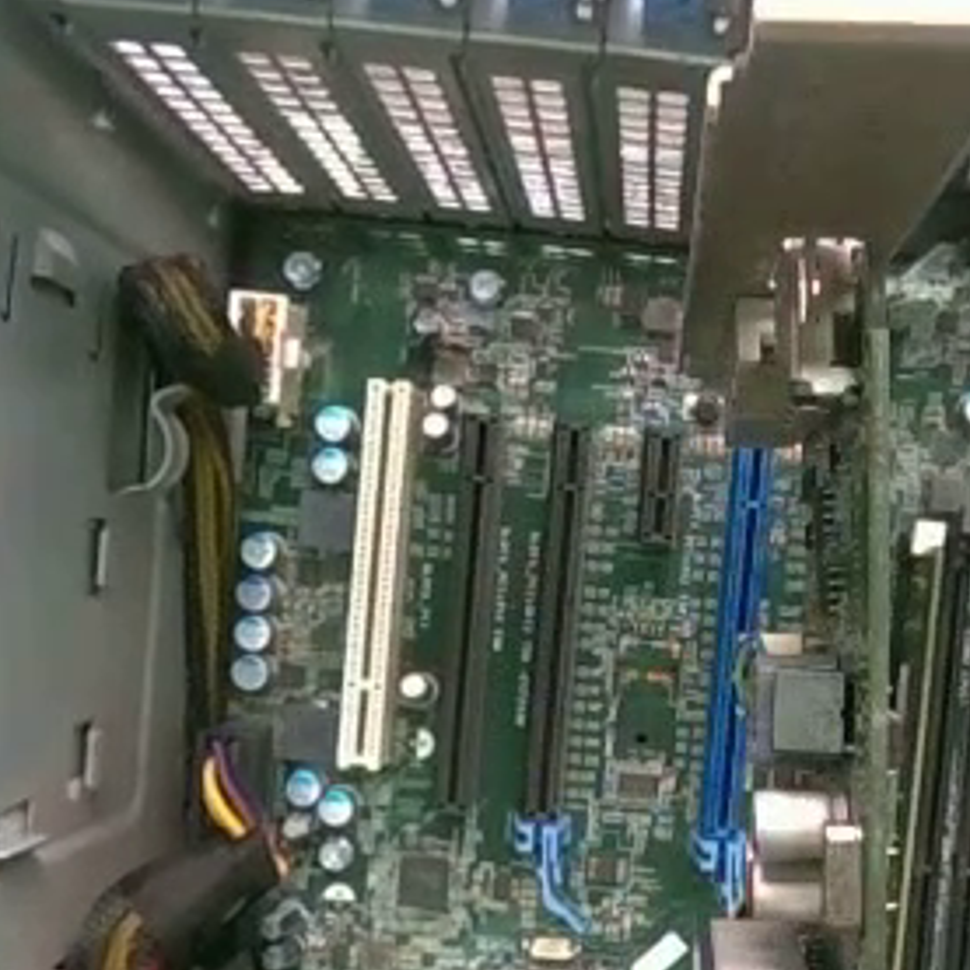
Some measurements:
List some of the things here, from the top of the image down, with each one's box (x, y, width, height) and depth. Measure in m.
1. black cable bundle: [119, 256, 144, 486]; 0.243 m
2. white PCI slot: [336, 378, 81, 392]; 0.302 m
3. black memory slot: [441, 417, 63, 392]; 0.313 m
4. black memory slot: [522, 420, 70, 399]; 0.314 m
5. blue PCIe slot: [697, 448, 77, 462]; 0.311 m

